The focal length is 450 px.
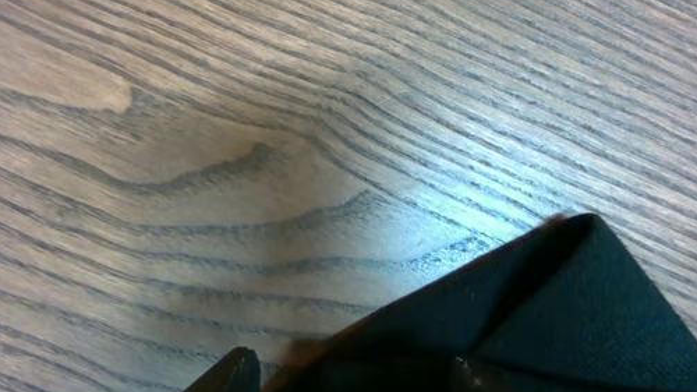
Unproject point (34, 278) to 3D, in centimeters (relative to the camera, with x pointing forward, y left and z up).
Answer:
(11.8, 8.2, -2.1)

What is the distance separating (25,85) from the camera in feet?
0.40

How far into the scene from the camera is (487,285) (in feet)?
0.38

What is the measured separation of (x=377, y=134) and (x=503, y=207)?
40mm

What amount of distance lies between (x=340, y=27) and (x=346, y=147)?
0.03 metres

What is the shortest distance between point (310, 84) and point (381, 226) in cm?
4.3

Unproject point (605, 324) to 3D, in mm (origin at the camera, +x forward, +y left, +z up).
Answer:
(111, -65, -32)

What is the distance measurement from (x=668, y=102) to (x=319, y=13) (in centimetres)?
10.1

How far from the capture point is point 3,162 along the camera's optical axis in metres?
0.12

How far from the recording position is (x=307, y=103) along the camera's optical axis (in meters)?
0.12

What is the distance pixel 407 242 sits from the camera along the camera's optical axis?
121 mm

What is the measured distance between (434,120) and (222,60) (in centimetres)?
5.9

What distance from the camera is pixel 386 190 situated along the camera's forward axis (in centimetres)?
12.2

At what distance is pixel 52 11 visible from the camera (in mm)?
123

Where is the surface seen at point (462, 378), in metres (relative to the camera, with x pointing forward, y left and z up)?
(0.086, -0.022, -0.036)

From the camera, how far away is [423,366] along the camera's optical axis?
0.373 ft

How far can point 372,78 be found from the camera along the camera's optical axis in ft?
0.41

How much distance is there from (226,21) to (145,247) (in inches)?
2.52
